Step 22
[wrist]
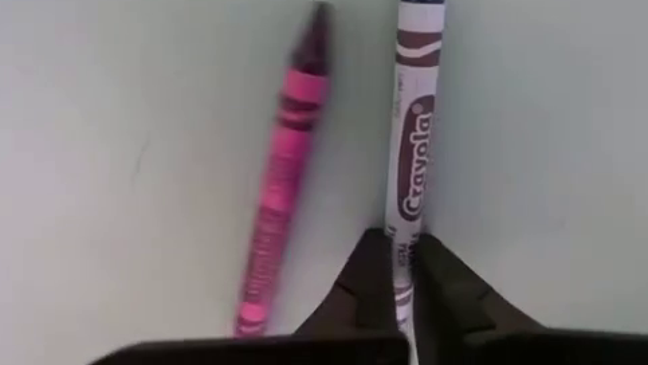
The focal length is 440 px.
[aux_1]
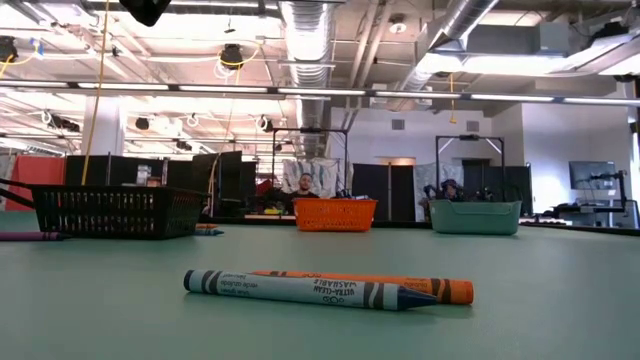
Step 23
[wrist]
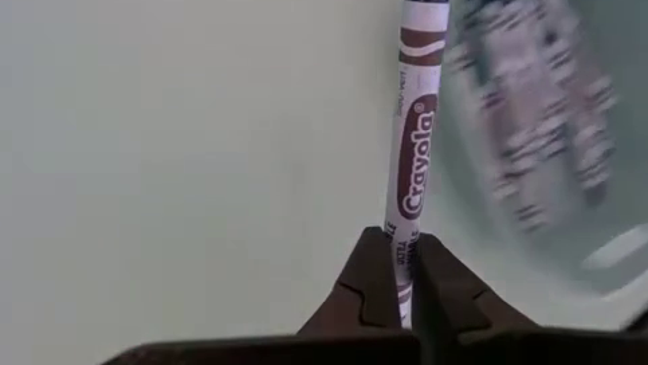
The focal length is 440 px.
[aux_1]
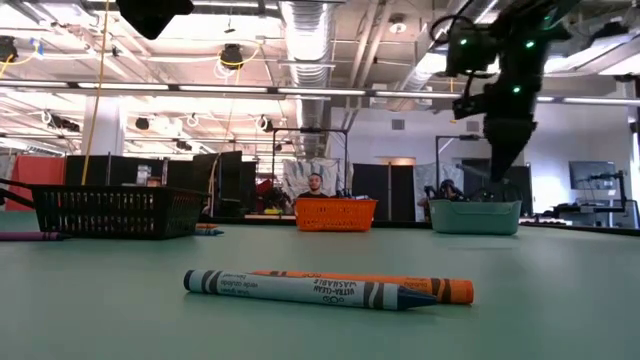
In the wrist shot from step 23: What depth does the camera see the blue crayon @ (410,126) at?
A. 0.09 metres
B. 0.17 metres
A. 0.09 metres
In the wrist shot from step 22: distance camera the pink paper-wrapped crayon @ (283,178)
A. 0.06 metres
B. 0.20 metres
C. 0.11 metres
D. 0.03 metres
C. 0.11 metres
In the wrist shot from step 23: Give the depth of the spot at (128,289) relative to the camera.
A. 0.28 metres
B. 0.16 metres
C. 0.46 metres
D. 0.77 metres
B. 0.16 metres
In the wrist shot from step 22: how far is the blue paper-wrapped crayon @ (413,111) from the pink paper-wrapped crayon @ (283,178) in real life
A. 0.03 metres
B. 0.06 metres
A. 0.03 metres
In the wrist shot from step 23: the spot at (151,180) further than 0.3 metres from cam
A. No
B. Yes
A. No
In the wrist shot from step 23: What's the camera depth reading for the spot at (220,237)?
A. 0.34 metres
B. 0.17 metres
B. 0.17 metres
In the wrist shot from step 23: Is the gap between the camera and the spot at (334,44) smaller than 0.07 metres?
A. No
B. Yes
A. No
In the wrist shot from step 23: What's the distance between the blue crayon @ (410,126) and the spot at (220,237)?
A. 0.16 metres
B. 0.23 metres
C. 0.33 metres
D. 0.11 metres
D. 0.11 metres
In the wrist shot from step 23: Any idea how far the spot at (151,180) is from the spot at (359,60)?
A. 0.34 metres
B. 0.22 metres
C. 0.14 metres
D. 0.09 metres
D. 0.09 metres
